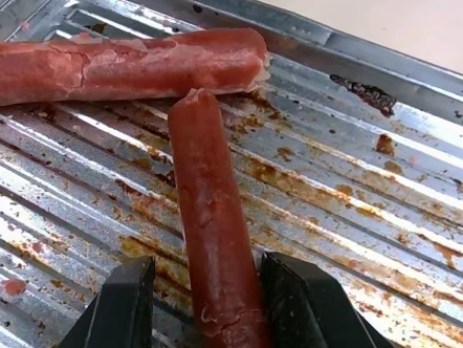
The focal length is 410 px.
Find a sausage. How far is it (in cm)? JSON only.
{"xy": [84, 68], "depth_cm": 11.5}
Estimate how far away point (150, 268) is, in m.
0.094
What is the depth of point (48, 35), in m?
0.139
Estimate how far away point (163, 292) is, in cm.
10.4
